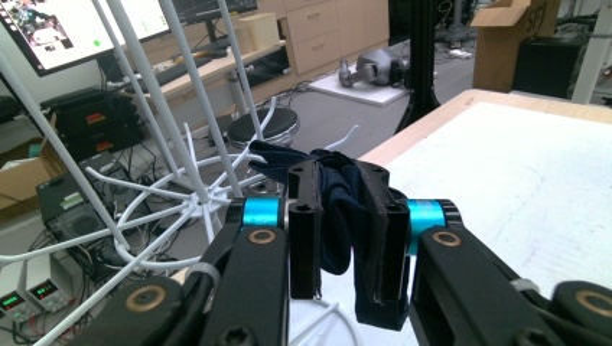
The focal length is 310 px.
How far off is point column 394, row 157 from whoever took this picture, in cm? Return JSON.
Answer:
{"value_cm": 56.8}
how far away is point column 65, row 219 from the camera in this shot
Measure in cm. Return JSON.
Answer:
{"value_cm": 118.0}
How far does point column 442, row 72 lie from the point of view of this shot, in cm? Return JSON.
Answer:
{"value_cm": 263.5}
What's the length of the vector from point column 541, row 254 to point column 442, row 72, in cm? Return JSON.
Answer:
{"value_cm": 263.0}
